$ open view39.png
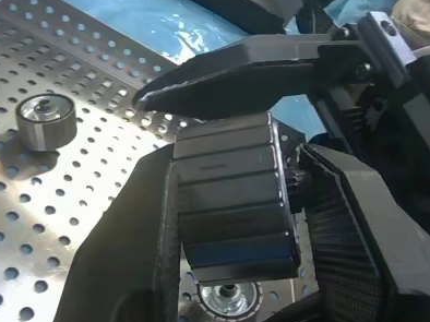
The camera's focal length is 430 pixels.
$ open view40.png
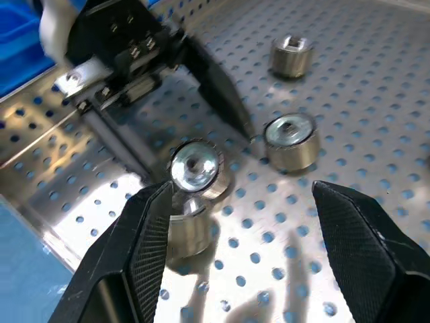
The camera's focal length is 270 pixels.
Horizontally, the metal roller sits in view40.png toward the right.
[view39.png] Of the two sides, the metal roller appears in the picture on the left.
